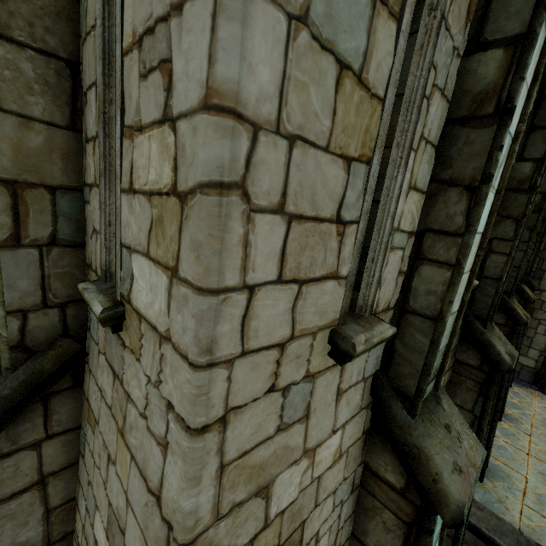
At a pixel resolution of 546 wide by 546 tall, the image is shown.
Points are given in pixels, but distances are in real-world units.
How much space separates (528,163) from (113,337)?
5099 millimetres

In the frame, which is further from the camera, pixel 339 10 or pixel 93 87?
pixel 93 87

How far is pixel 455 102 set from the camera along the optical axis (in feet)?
5.49

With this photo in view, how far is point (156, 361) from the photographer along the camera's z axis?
44.5 inches

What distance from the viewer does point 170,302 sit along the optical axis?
0.98 meters

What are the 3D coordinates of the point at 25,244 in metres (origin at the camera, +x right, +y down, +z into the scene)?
(-1.56, -0.18, 1.71)

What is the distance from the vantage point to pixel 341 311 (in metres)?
1.43

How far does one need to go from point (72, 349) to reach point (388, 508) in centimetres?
268

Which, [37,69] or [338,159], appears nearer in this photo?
[338,159]

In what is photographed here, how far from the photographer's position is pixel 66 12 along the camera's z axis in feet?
5.20

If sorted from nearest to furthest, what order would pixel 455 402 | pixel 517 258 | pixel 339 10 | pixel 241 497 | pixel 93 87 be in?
pixel 339 10, pixel 241 497, pixel 93 87, pixel 455 402, pixel 517 258

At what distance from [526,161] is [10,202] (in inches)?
213

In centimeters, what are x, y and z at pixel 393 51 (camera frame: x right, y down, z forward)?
(51, -93, 115)

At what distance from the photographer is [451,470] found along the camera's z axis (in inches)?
75.0

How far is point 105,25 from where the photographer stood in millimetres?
1317

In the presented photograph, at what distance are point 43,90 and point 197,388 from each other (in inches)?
76.5

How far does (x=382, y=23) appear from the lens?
3.43 ft

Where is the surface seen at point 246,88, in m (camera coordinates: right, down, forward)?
(-0.07, -0.49, 0.73)

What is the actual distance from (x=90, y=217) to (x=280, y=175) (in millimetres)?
1535

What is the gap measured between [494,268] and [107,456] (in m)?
4.90

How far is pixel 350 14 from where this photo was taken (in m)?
0.92

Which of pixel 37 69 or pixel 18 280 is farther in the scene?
pixel 18 280

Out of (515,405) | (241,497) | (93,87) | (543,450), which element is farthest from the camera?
(515,405)
